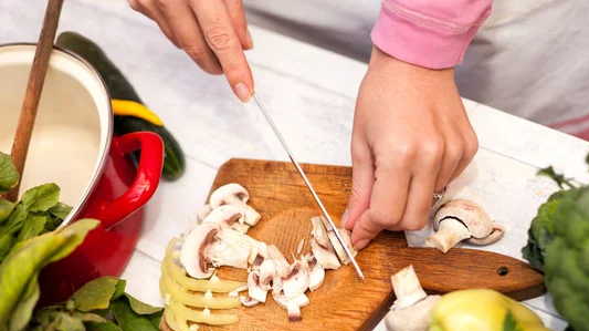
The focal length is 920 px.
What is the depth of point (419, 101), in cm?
65.4
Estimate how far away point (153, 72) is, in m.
0.848
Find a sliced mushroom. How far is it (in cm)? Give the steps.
Pixel: (462, 226)
Edge pixels: (434, 227), (502, 226)
Size in the image = √((502 − 434)² + (227 − 226)²) = 68 px
Actual size ≈ 5.0 cm
Distance = focal length × actual size ÷ size in the image = 920 × 5.0 ÷ 68 = 67.6 cm
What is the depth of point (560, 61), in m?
0.777
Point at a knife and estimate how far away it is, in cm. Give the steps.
Pixel: (306, 183)
Edge pixels: (253, 92), (364, 278)
Size in the image = √((364 − 253)² + (278 − 92)²) = 217 px
Actual size ≈ 16.7 cm
Distance = focal length × actual size ÷ size in the image = 920 × 16.7 ÷ 217 = 70.8 cm
